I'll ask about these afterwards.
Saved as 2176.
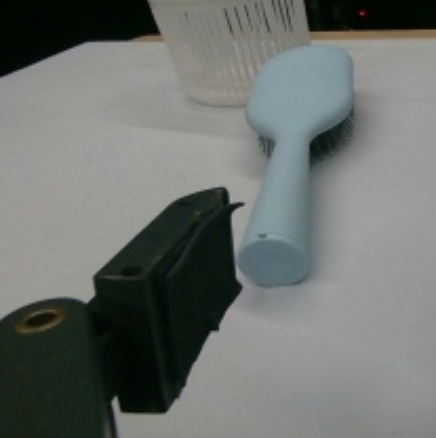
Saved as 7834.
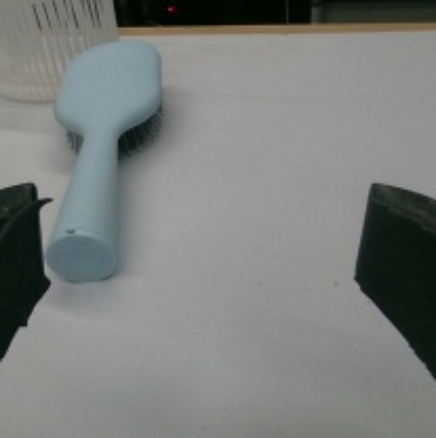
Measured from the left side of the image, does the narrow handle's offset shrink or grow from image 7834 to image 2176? grow
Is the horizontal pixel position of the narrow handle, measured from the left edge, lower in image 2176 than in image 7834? no
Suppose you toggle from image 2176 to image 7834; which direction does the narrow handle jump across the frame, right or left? left
